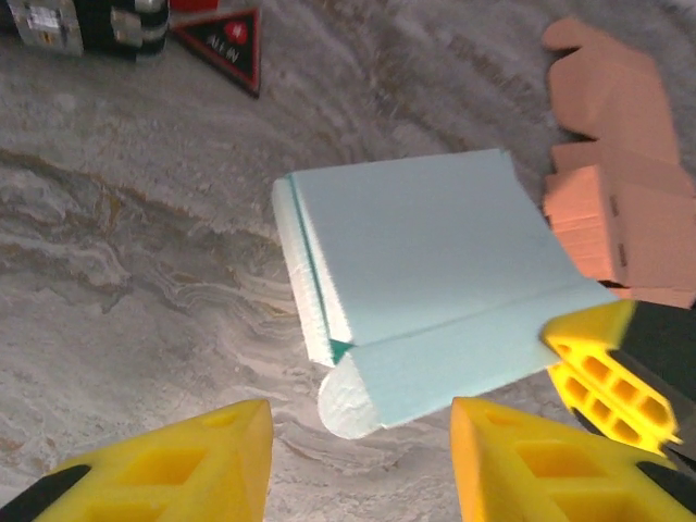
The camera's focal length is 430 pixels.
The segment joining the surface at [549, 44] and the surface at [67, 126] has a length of forty-three centimetres.
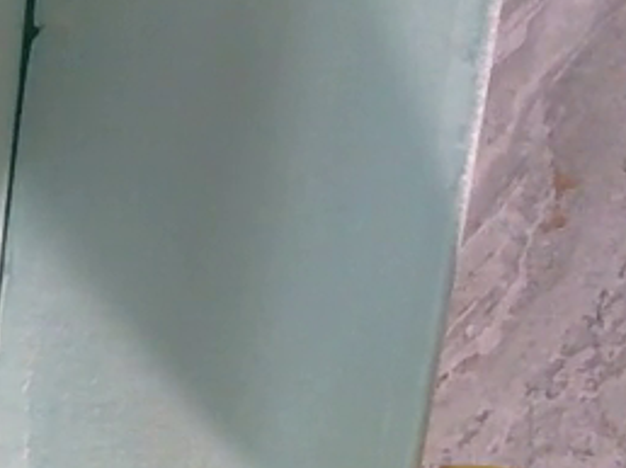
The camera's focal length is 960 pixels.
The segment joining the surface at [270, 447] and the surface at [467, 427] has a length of twelve centimetres.
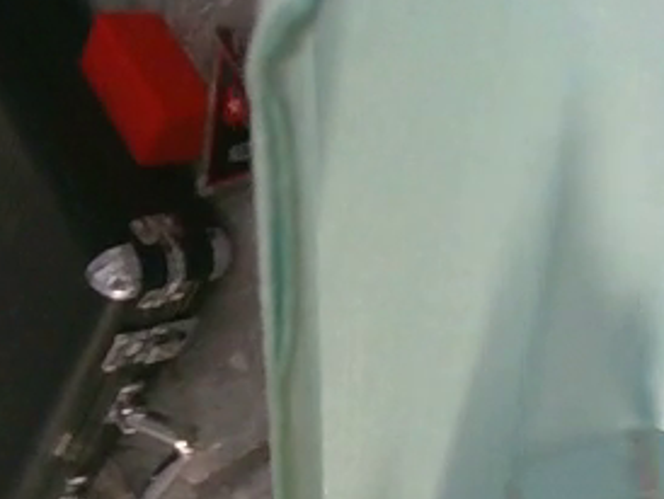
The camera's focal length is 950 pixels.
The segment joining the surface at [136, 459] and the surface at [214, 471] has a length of seven centimetres.
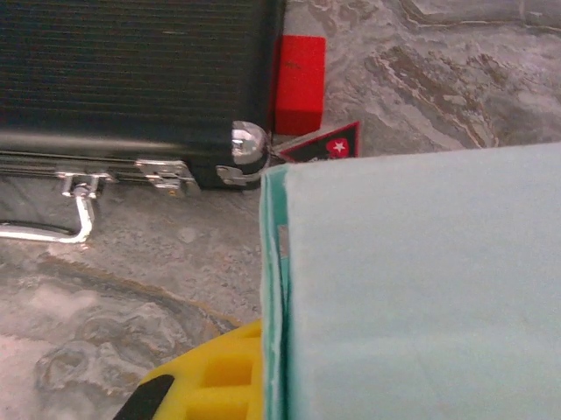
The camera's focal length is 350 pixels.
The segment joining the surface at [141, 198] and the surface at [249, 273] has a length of nine centimetres.
